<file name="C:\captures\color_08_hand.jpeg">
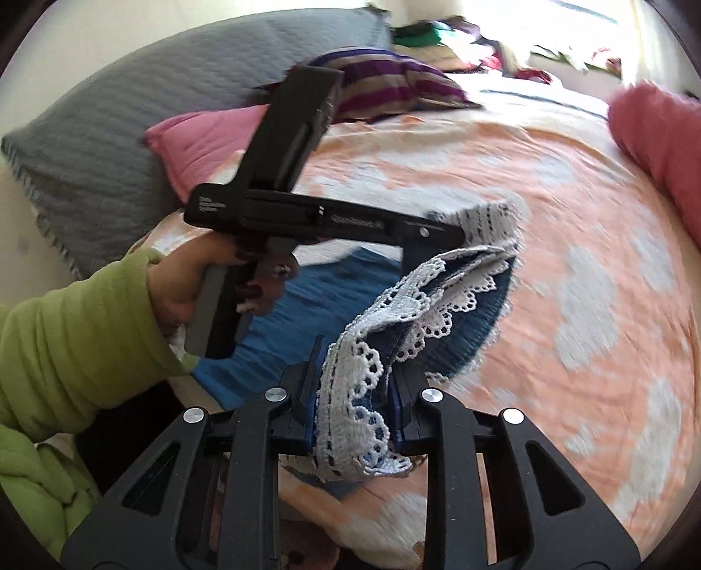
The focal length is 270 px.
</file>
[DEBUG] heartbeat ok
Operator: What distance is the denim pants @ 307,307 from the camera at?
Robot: About 29.5 cm
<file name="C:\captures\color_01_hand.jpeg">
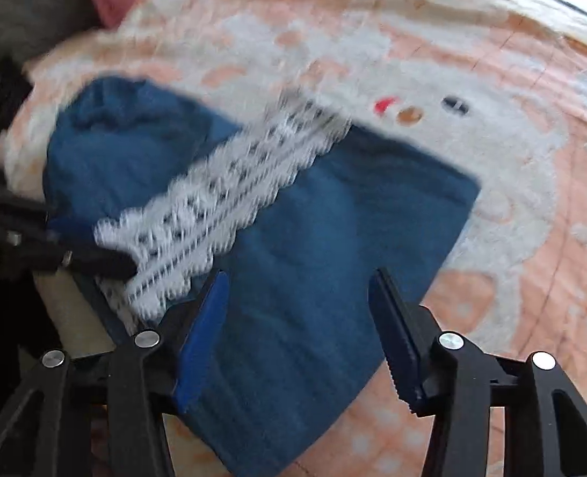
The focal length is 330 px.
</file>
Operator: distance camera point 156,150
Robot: About 25.6 cm
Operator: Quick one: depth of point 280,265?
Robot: About 18.4 cm
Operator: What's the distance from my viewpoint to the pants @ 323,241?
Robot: About 19.2 cm
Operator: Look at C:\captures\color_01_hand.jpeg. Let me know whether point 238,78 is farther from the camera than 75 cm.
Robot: No
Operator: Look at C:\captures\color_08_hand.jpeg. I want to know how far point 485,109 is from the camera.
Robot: About 68.1 cm
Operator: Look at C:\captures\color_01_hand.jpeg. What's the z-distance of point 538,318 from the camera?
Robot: About 16.8 cm
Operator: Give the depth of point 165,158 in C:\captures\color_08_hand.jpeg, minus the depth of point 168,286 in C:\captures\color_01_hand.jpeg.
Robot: 41.0 cm
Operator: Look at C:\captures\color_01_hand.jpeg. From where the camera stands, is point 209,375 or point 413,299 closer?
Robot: Point 209,375
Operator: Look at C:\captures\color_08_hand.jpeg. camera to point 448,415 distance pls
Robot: About 6.9 cm
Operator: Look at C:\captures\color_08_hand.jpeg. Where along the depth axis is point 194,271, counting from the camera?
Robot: About 15.3 cm
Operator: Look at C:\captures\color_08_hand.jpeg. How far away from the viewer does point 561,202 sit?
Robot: About 32.5 cm
